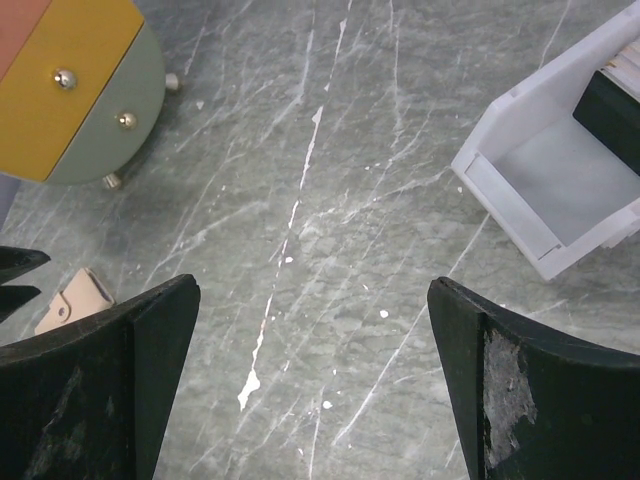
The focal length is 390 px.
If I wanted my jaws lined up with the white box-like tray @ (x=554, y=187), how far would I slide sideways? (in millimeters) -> For the white box-like tray @ (x=554, y=187): 191 mm to the right.
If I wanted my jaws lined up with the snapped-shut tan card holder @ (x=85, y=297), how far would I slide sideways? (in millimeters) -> For the snapped-shut tan card holder @ (x=85, y=297): 290 mm to the left.
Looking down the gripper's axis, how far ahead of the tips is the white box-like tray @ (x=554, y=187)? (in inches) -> Around 6.2 in to go.
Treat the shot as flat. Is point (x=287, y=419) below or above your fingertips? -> In the shot, point (x=287, y=419) is below the fingertips.
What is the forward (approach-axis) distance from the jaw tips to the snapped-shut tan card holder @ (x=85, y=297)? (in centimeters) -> I'd say 16.0 cm.
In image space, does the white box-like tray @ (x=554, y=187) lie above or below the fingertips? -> In the image, the white box-like tray @ (x=554, y=187) is above the fingertips.
